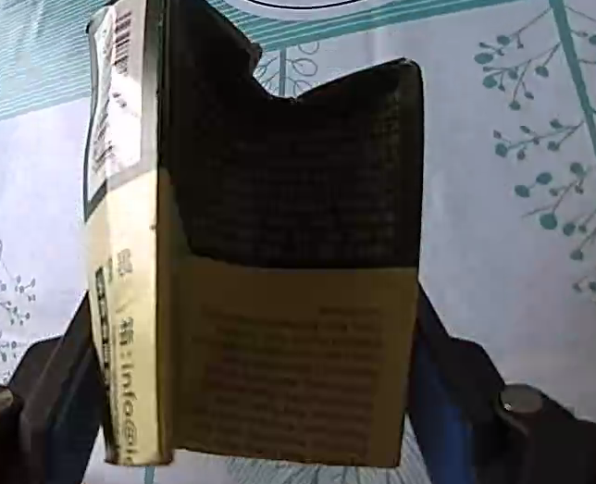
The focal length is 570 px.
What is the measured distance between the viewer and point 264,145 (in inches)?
4.12

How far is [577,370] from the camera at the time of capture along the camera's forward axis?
174mm

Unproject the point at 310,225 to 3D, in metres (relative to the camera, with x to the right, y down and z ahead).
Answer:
(0.002, -0.003, 0.103)

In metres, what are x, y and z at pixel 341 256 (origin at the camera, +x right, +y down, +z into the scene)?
(0.008, 0.003, 0.103)

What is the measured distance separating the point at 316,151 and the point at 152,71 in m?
0.03

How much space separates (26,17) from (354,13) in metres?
0.28

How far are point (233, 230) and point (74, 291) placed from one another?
20.9 centimetres

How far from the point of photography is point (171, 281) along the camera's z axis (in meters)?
0.09

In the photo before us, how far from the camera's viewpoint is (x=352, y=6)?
246 mm

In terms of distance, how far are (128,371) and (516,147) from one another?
16.5 centimetres

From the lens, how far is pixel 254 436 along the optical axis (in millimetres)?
103

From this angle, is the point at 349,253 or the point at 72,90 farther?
the point at 72,90

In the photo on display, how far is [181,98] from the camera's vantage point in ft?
0.31

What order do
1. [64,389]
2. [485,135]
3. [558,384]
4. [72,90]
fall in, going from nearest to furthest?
[64,389] < [558,384] < [485,135] < [72,90]

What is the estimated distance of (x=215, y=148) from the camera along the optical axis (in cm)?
10.2

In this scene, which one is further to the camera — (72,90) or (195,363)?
(72,90)

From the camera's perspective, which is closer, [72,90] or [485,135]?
[485,135]

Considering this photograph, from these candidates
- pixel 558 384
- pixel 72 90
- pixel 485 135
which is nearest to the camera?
pixel 558 384

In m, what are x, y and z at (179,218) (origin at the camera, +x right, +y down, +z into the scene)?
(-0.020, -0.004, 0.096)

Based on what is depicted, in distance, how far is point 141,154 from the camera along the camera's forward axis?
91mm

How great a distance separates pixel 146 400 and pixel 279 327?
28 mm

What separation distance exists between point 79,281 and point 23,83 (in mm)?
168

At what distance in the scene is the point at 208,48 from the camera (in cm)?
10.0
